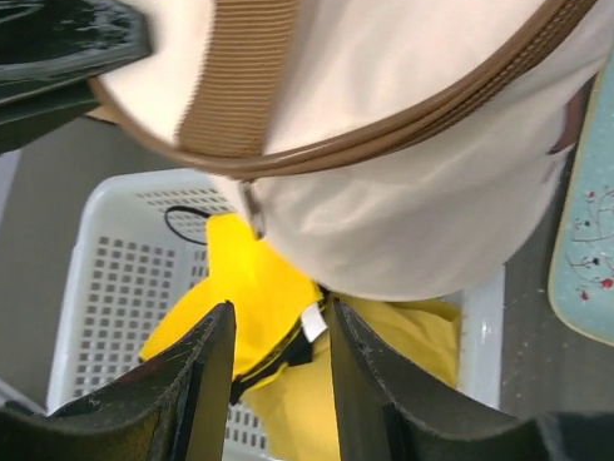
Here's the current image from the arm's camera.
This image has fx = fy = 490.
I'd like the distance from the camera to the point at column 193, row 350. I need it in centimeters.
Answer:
Around 10.2 cm
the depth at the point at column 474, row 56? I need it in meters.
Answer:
Around 0.111 m
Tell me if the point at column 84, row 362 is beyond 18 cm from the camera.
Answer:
Yes
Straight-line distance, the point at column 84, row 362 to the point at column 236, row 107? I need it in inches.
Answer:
Around 14.7 in
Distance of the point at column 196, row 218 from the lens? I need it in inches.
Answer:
Around 16.9 in
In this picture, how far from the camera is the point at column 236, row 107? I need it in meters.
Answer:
Around 0.122 m
